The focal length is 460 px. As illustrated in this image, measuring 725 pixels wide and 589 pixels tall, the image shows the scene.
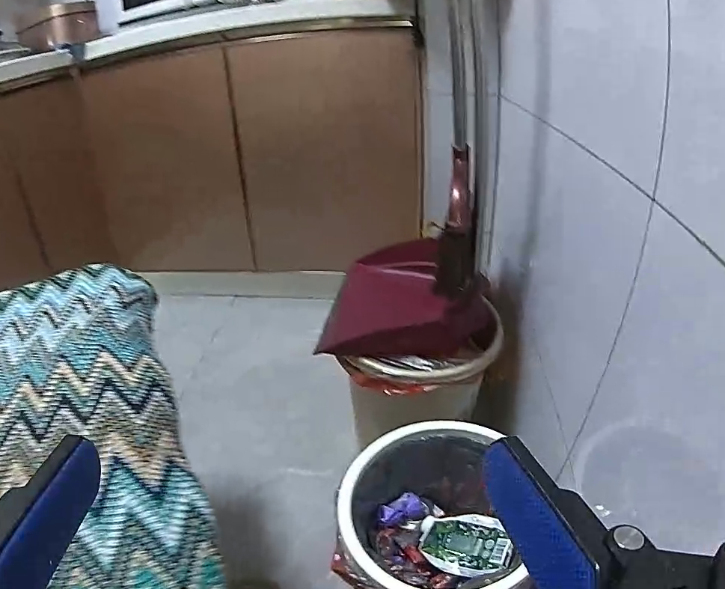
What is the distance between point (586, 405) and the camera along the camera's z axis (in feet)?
1.458

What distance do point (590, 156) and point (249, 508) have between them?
747 millimetres

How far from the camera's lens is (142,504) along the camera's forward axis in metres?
0.239

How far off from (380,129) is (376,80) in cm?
12.0

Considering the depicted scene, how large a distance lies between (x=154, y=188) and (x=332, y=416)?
778 millimetres

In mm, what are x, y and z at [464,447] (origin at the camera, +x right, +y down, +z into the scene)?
(135, 193, 562)

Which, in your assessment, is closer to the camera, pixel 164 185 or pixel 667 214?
pixel 667 214

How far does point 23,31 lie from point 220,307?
1.247 metres

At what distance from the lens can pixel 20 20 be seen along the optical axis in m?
1.087

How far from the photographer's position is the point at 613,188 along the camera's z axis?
38.6 cm

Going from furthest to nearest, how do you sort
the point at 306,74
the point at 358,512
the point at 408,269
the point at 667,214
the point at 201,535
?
the point at 306,74 > the point at 408,269 > the point at 358,512 > the point at 667,214 > the point at 201,535

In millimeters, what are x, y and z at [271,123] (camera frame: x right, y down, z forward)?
(-211, -416, 1050)

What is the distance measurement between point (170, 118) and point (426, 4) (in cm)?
69.6

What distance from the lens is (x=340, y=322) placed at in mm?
705

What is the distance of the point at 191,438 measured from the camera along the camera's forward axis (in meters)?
0.868

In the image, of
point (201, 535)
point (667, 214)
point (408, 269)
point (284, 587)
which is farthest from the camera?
point (408, 269)

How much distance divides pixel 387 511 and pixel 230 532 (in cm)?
31.4

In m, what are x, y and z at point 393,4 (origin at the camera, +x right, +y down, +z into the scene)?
(0.090, -0.635, 0.872)

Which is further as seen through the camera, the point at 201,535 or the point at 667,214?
the point at 667,214

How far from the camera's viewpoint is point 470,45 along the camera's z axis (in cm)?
53.0

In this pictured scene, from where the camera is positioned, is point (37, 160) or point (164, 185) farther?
point (164, 185)

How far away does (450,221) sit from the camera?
1.880ft

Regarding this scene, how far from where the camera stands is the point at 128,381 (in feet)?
1.108
